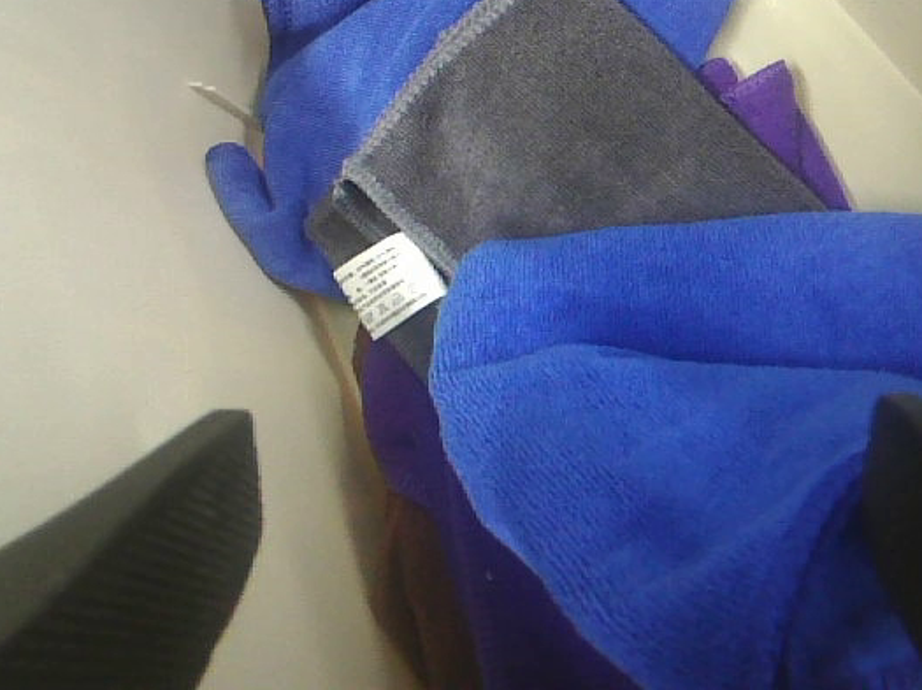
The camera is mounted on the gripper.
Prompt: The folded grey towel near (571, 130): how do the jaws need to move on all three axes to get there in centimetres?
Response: Right 0.8 cm, up 1.4 cm, forward 13.2 cm

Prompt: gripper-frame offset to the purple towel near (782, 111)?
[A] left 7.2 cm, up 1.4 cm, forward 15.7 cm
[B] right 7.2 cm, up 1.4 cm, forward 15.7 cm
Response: B

